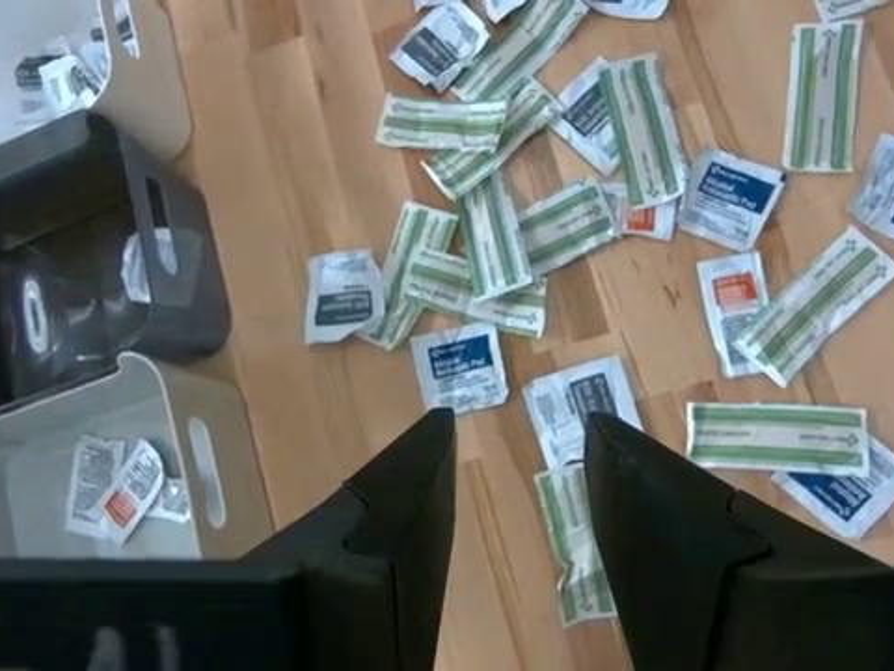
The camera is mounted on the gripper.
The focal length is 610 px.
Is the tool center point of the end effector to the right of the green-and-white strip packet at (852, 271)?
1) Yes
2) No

2) No

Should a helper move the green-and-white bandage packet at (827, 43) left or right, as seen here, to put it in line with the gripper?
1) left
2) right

1) left

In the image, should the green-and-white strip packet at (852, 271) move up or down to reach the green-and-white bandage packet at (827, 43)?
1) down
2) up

2) up

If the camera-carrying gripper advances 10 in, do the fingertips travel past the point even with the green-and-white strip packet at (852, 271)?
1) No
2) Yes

2) Yes

